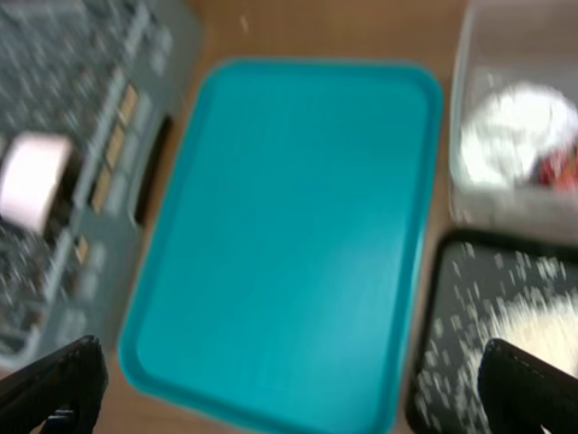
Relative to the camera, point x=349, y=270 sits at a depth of 40 cm.
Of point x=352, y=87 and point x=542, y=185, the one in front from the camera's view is point x=542, y=185.
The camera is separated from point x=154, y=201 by 50 cm.
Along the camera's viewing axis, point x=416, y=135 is 43 cm out.
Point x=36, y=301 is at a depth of 48 cm.
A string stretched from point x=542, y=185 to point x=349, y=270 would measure 20 cm.
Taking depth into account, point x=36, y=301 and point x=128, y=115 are 26 cm apart.
